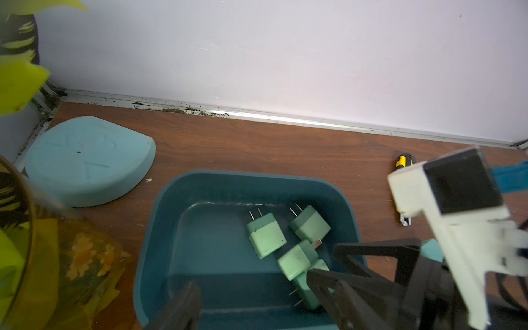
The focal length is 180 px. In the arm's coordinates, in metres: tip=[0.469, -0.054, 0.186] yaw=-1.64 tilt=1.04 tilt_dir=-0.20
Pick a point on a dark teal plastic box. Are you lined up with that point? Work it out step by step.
Dark teal plastic box: at (197, 244)
Going straight down, the gripper lands at: (237, 296)
Error right in the image ≈ -0.058 m
Error up in the image ≈ 0.056 m
Image right, in the arm's axes = (cos(yaw), sin(yaw)) = (cos(-1.64), sin(-1.64)) = (-0.069, -0.998)
Image up, in the arm's axes = (-sin(yaw), cos(yaw)) = (0.998, -0.069)
Move = error right × image right + error up × image up = -0.058 × (-0.069, -0.998) + 0.056 × (0.998, -0.069) = (0.060, 0.054) m
Goal = tip + move = (0.469, -0.054) + (0.060, 0.054) = (0.529, 0.000) m
Length of the move = √(0.060² + 0.054²) = 0.081 m
Lined up (within 0.02 m)? 0.081 ≥ 0.02, so no
